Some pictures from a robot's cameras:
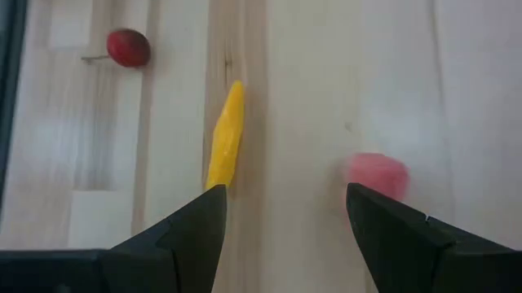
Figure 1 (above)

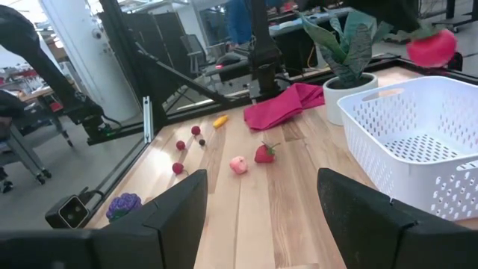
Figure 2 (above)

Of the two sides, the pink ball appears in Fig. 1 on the right.
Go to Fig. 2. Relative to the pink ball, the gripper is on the left.
